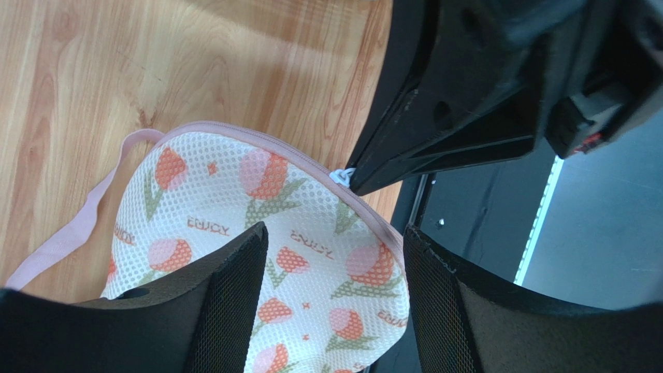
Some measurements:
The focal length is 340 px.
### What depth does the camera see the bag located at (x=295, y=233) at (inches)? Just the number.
6.4

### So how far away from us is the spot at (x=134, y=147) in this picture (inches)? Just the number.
9.3

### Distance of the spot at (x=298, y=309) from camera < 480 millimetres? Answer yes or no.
Yes

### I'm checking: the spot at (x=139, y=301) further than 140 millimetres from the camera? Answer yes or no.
No

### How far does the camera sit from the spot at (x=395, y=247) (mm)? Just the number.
153

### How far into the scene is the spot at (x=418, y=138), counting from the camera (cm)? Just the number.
10.8

